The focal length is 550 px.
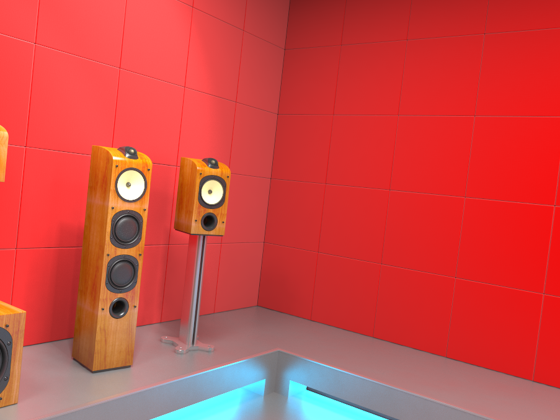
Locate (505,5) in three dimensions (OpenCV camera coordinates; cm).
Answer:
(134, -122, 330)

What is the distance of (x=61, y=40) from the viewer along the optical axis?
2736 millimetres

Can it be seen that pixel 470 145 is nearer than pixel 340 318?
Yes

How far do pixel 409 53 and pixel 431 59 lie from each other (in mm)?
165

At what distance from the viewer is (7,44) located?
8.28ft

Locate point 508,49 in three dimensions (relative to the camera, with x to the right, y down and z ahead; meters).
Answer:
(1.35, -0.95, 3.28)

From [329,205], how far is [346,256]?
0.39m

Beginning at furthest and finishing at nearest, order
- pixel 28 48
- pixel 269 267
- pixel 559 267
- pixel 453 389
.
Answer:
1. pixel 269 267
2. pixel 559 267
3. pixel 453 389
4. pixel 28 48

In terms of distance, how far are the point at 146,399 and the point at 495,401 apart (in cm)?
169

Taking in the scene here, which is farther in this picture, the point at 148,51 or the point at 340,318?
the point at 340,318

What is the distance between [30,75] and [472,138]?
2.51 m

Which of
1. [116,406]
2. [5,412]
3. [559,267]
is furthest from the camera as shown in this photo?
[559,267]

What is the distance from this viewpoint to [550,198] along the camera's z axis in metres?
3.12

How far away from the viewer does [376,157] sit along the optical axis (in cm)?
375

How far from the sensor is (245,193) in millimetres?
4045

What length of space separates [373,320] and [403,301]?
0.26 metres

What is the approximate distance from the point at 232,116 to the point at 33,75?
1467 millimetres

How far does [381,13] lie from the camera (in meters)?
3.77

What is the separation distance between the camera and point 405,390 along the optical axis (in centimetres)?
275

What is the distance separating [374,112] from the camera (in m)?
3.77

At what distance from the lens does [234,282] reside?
13.3ft

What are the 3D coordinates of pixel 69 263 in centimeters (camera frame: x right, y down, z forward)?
(-112, 28, 291)

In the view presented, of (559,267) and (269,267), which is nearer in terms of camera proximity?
(559,267)
